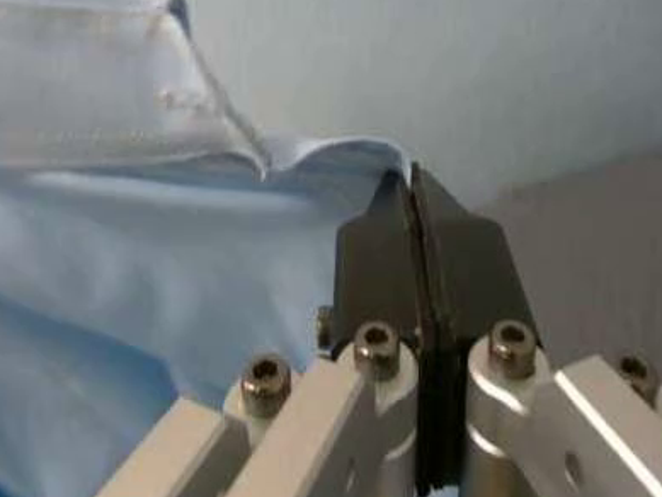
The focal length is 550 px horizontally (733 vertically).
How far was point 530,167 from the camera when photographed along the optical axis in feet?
1.71

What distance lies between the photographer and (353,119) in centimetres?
56.2

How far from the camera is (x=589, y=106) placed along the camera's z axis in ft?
1.53

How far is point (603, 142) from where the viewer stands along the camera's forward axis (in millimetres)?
479

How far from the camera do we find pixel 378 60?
0.52 m

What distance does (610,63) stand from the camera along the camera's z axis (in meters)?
0.44

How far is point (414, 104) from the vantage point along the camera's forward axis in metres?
0.53

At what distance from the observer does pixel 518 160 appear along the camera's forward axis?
522 mm

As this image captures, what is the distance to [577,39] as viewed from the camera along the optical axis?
0.44 metres

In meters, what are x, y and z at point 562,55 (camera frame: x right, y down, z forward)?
(0.196, -0.123, 0.452)

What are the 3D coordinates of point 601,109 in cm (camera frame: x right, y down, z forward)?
(23.5, -9.0, 46.3)
